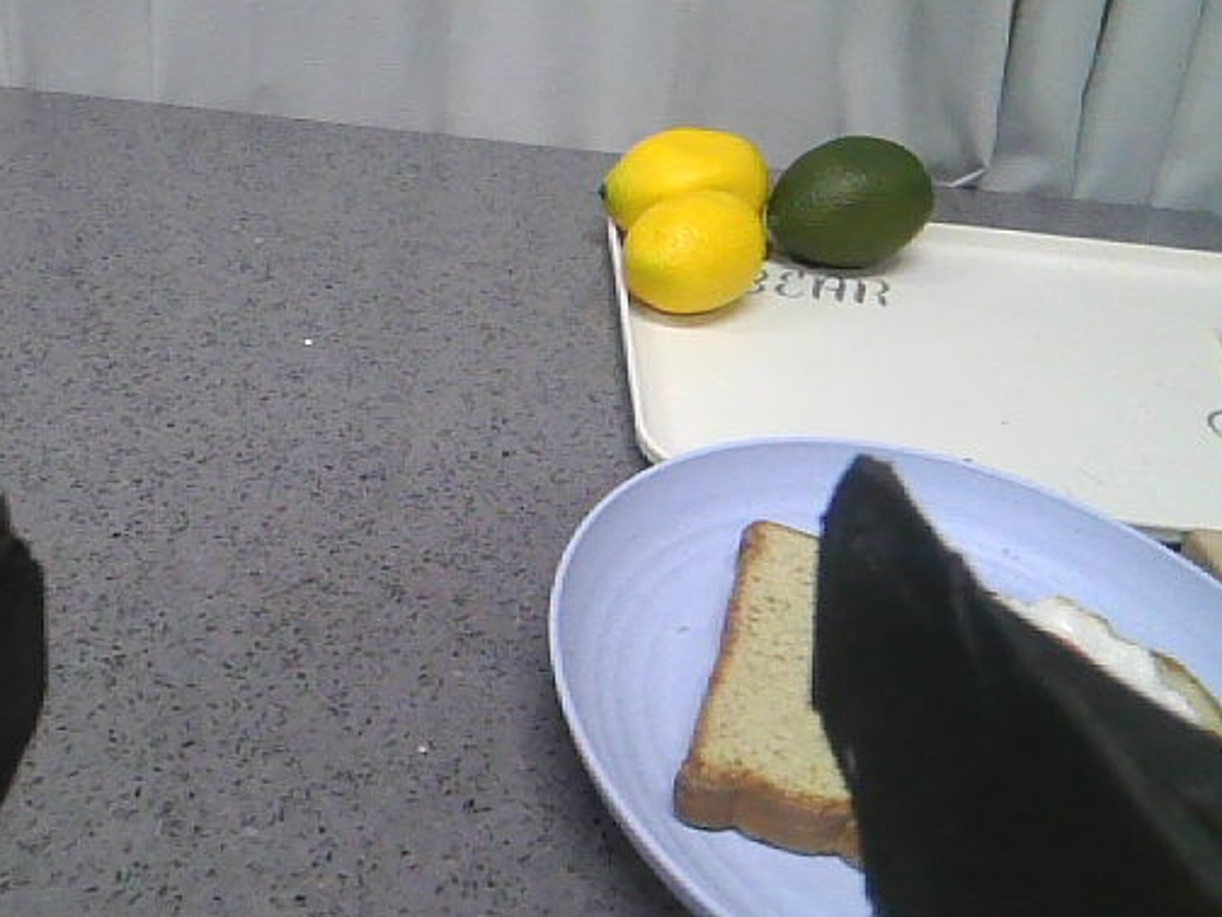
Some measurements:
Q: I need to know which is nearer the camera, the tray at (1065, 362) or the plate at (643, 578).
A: plate
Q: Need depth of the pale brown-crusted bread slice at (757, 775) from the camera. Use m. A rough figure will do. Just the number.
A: 0.31
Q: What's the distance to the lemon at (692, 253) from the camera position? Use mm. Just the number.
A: 538
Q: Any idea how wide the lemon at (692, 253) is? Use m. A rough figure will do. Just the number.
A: 0.07
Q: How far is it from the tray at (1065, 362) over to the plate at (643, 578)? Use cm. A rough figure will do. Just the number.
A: 29
